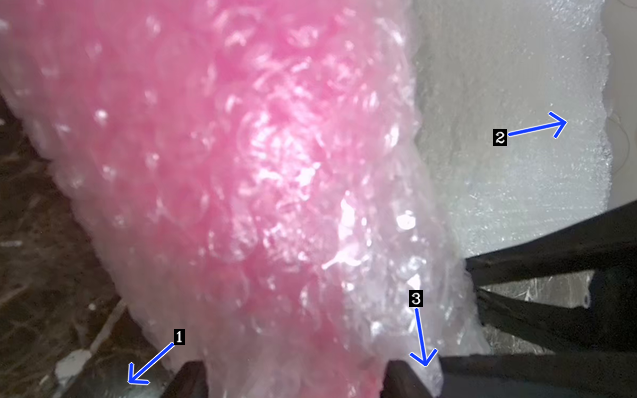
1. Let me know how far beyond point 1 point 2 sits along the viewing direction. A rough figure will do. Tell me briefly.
by 24 centimetres
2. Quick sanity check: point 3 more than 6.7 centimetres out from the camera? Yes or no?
Yes.
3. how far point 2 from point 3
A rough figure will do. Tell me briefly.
Estimated: 33 centimetres.
